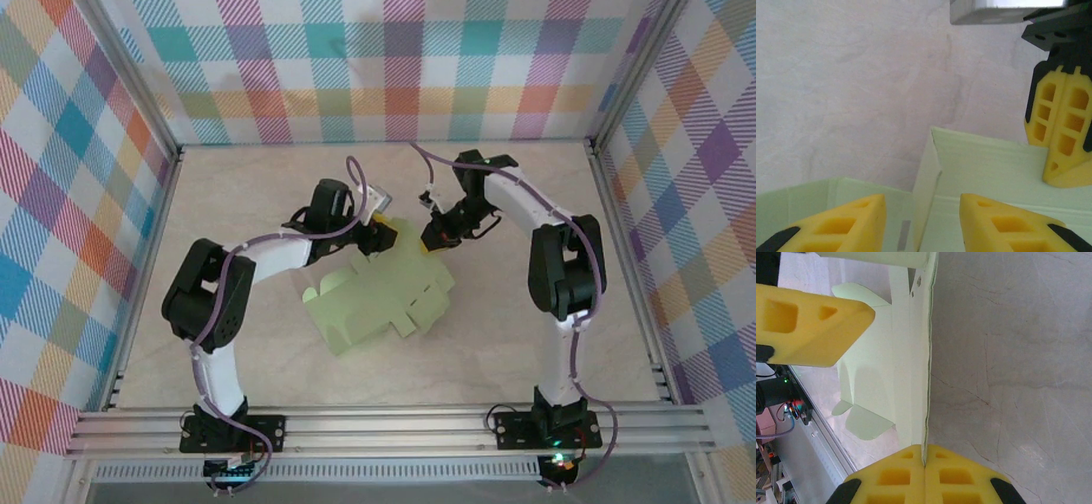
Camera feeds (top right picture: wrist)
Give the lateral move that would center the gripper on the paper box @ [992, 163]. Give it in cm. right 3.9 centimeters
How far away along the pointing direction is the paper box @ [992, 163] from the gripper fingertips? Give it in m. approximately 0.027 meters
